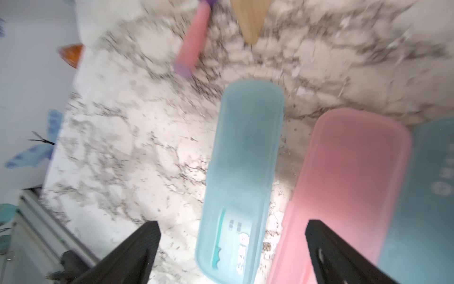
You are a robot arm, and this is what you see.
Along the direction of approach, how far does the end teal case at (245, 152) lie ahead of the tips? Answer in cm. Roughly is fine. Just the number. 11
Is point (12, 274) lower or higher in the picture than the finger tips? Lower
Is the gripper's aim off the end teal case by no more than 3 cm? Yes
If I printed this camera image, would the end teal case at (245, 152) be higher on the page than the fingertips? Yes
